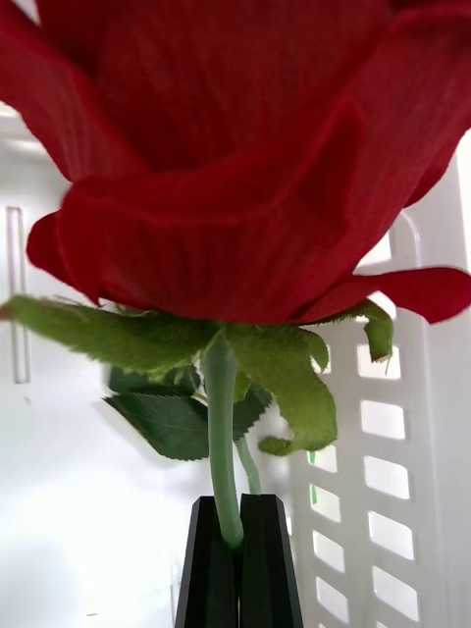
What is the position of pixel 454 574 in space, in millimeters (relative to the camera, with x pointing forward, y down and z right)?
(149, 102, 88)

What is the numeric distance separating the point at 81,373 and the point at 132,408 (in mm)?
28

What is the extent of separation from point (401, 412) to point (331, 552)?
95mm

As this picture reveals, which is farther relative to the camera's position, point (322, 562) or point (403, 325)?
point (322, 562)

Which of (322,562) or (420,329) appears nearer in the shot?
(420,329)

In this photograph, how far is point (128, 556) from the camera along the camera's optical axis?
17.5cm

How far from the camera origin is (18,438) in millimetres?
160

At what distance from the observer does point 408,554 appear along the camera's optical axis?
164 mm

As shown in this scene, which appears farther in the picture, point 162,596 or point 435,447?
point 162,596

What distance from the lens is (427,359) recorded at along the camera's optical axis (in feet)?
0.503

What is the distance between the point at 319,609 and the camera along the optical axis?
20.8 centimetres

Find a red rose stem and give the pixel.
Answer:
(221,441)

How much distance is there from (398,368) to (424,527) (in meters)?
0.065

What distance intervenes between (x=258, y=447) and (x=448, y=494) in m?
0.095

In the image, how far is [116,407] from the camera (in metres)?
0.177

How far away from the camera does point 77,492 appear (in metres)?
0.168

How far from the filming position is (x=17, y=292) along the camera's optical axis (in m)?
0.159

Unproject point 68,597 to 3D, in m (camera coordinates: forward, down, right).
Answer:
(0.163, 0.121, -0.069)
